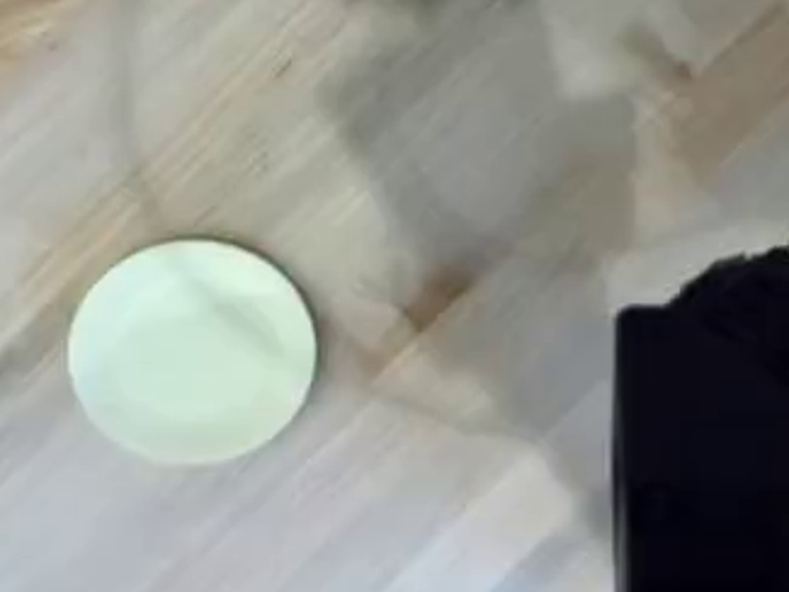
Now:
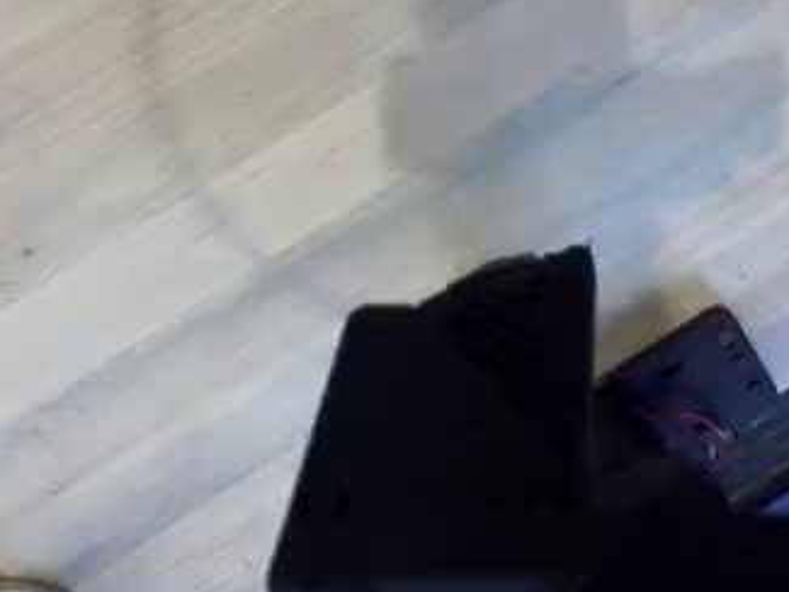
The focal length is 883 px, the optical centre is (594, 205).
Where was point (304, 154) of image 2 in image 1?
[444, 560]
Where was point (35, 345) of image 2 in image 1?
out of view
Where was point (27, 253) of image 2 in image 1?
out of view
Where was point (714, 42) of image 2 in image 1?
hidden
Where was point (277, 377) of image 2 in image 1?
out of view
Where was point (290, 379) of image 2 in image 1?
out of view
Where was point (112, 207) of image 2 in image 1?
out of view
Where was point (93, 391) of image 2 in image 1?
out of view
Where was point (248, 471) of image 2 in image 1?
out of view
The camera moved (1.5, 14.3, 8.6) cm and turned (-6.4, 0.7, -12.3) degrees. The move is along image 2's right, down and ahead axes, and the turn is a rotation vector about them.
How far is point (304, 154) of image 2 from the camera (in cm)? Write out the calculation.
In image 1: (444, 560)
Lens distortion: small
Corrected for the turn = (444, 560) rotated by (6.4, -0.7, 12.3) degrees = (379, 412)
Shift in y = 412 - 154 = 258 px
Pixels from centre = 412 - 205 = 207 px
Depth = (focal length * move down - pixels from centre * move ahead) / shift = (883 * 14.3 - 207 * 8.6) / 258 = (12626.9 - 1780.2) / 258 = 10846.7 / 258 = 42.0 cm
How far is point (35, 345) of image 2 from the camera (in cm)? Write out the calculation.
In image 1: out of view, so can't triangulate
Estimated depth ≈ 42.2 cm
